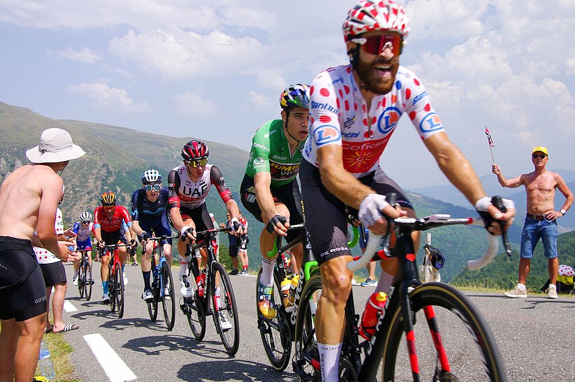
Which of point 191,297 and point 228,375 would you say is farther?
point 191,297

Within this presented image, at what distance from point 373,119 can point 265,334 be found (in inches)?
109

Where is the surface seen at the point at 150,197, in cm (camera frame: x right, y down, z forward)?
(-253, 12, 937)

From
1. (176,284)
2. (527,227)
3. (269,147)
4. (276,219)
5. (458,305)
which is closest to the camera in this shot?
(458,305)

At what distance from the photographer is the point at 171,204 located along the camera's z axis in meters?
6.57

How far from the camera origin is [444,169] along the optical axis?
2824mm

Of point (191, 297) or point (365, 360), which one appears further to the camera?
point (191, 297)

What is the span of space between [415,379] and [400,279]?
464 mm

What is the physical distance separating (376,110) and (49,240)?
9.25 feet

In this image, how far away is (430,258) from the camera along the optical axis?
2.46 meters

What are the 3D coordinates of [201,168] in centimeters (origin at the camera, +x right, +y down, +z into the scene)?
(-117, -30, 692)

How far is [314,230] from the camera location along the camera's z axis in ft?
9.93

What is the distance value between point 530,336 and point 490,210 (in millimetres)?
3963

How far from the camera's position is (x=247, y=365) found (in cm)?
520

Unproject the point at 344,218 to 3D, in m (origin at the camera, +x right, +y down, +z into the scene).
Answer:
(0.35, 0.17, 3.12)

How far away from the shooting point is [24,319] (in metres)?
4.02

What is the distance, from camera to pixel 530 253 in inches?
346

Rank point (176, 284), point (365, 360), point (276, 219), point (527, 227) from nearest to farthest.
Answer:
point (365, 360), point (276, 219), point (527, 227), point (176, 284)

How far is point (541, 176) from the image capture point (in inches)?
355

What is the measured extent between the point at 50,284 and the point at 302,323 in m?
4.11

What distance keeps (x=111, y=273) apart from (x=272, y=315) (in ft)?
20.0

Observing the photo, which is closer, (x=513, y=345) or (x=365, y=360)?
(x=365, y=360)

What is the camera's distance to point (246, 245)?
7141mm
